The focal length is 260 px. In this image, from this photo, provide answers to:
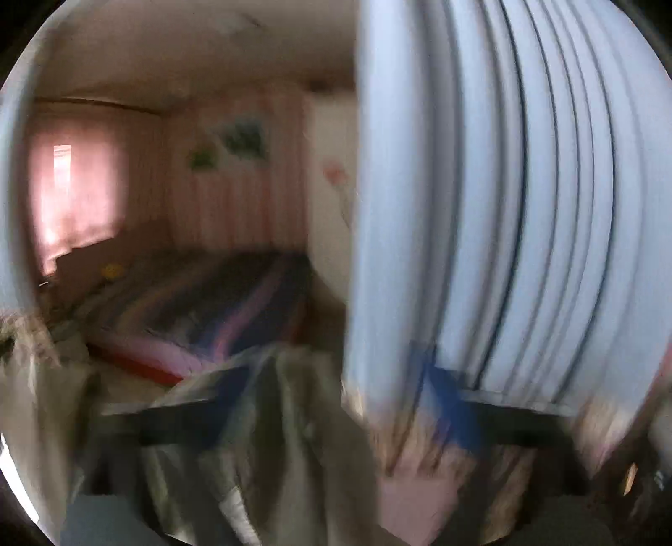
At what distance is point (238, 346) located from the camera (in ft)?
4.183

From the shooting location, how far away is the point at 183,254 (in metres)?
2.963

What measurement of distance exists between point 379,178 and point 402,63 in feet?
0.513

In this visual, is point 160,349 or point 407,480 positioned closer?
point 407,480

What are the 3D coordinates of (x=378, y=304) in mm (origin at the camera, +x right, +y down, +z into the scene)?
(58, 39, 361)

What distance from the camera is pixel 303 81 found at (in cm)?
238.6

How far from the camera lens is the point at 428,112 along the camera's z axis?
0.235 m

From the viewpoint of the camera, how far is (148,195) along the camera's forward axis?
105.14 inches

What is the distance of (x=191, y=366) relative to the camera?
132.1 cm

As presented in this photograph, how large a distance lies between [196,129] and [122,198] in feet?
4.335

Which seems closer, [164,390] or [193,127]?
[164,390]

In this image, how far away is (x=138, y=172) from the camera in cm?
238.9

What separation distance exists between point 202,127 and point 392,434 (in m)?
3.702

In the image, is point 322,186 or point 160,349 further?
point 322,186

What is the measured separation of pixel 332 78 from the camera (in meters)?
2.317

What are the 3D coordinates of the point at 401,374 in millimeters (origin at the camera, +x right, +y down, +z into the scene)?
(96, 145, 355)

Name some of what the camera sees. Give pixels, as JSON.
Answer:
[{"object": "olive-grey garment", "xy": [277, 424]}]

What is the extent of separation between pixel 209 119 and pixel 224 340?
293.3cm
